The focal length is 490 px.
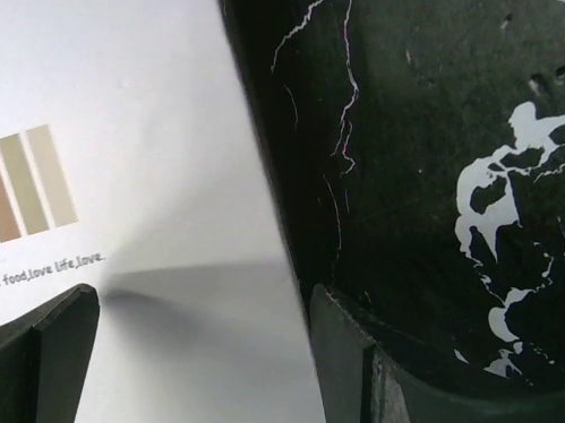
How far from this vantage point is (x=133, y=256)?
148mm

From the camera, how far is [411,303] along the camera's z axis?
158 millimetres

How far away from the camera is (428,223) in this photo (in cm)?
14.7

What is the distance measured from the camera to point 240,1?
0.18 meters

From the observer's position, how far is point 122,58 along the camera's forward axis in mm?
142

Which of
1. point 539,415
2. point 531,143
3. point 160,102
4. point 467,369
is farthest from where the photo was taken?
point 160,102

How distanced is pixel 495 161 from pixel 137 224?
0.10 m

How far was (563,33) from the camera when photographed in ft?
0.37

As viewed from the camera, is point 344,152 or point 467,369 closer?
point 467,369

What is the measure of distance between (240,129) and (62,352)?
0.258 ft

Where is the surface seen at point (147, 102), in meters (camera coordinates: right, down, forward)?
(-0.040, -0.032, 0.144)

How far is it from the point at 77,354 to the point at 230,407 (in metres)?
0.06

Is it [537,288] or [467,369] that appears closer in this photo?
[467,369]

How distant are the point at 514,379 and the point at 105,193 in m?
0.13

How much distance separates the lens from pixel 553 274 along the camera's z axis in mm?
127

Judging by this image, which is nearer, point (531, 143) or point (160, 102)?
point (531, 143)

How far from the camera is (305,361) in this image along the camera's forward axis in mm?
153

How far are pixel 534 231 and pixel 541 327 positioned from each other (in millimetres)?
26

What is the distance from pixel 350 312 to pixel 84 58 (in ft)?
0.34

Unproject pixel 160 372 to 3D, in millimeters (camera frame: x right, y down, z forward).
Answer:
(-40, 52, 152)

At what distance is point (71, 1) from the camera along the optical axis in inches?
5.49

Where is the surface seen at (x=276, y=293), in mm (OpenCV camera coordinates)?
(-2, 25, 151)

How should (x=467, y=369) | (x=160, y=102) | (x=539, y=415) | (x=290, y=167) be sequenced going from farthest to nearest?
(x=290, y=167) → (x=160, y=102) → (x=467, y=369) → (x=539, y=415)
